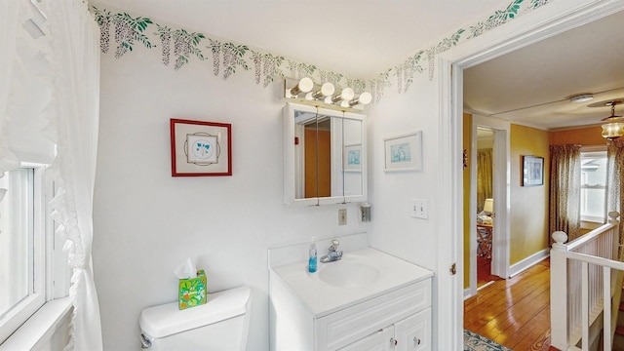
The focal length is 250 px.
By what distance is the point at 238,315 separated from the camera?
126cm

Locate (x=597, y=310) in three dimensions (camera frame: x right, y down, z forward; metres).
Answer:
(2.63, 1.24, 2.33)

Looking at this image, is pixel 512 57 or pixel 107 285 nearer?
pixel 107 285

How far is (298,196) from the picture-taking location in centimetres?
161

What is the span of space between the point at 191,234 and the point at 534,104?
358 centimetres

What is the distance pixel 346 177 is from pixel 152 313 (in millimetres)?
1348

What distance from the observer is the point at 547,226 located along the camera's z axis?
167 inches

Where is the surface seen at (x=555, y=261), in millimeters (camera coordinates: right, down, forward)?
(2009, 713, 2086)

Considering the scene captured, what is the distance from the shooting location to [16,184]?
0.96 metres

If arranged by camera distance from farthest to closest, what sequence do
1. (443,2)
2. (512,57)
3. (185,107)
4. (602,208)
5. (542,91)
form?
(602,208) → (542,91) → (512,57) → (185,107) → (443,2)

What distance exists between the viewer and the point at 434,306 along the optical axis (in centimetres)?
147

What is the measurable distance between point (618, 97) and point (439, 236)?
2.82m

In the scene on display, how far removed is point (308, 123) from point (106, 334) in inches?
59.8

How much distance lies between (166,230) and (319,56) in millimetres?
1366

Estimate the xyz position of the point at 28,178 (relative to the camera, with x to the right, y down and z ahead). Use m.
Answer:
(-1.13, 0.01, 1.01)

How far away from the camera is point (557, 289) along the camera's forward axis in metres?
2.07

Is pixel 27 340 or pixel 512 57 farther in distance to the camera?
pixel 512 57

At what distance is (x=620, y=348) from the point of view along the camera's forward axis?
257cm

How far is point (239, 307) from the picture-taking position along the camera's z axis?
1.27 m

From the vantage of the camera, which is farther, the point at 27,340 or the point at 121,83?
the point at 121,83

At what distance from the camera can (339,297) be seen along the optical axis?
46.5 inches

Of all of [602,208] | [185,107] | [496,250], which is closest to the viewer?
[185,107]

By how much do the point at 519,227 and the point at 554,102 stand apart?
182cm
